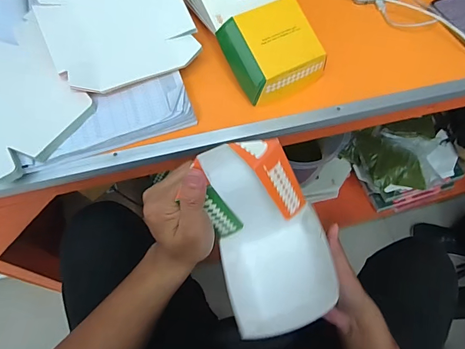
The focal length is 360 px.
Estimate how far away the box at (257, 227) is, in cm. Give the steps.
Opposite edges: (246, 141), (294, 331)
Physical size: about 20.1 cm
Size in the image = sqrt((294 - 246)^2 + (331 - 141)^2) = 196 px
Depth = focal length * physical size / size in the image = 360 * 20.1 / 196 = 36.9 cm
